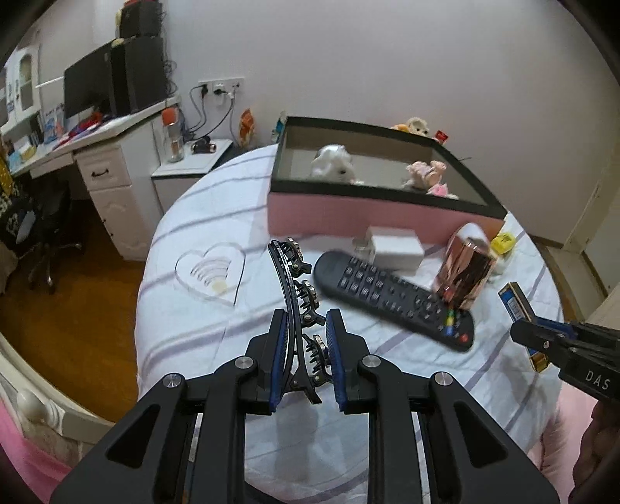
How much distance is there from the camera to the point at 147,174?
84.6 cm

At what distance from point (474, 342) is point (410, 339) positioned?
6.5 cm

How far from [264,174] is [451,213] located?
239 mm

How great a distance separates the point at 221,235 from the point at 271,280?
0.071 meters

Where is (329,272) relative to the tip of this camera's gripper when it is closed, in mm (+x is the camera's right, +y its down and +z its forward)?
(20, -21, 52)

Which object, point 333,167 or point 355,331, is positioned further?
point 333,167

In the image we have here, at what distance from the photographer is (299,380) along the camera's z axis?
100 mm

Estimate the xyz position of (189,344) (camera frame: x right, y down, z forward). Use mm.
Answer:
(-79, 62, 143)

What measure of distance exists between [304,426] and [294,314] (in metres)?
0.070

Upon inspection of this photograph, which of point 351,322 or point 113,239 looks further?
point 113,239

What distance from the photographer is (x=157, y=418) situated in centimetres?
4.7

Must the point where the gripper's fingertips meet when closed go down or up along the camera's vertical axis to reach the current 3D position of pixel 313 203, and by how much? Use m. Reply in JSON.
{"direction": "up", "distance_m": 0.080}

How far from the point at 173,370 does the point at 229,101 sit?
1236 mm

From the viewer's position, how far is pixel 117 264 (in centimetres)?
104.6

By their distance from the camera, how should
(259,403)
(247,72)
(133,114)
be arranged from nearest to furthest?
(259,403) < (133,114) < (247,72)

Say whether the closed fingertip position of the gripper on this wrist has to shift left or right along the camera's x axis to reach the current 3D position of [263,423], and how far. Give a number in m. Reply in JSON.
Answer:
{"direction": "left", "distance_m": 0.023}

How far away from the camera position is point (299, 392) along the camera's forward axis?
5.07 inches

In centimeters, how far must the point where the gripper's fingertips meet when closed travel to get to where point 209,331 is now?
7.2

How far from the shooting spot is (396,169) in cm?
35.6

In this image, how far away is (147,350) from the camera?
14.1 cm

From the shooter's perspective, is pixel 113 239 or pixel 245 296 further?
pixel 113 239

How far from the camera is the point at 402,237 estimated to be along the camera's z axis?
213mm

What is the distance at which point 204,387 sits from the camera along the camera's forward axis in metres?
0.069

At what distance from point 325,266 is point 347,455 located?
0.453 feet

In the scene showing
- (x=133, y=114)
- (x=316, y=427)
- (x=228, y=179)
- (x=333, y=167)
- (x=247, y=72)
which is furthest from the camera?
(x=247, y=72)

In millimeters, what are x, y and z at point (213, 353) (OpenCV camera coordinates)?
(-60, 65, 141)

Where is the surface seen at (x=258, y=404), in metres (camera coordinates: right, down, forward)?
(-0.015, 0.048, 0.065)
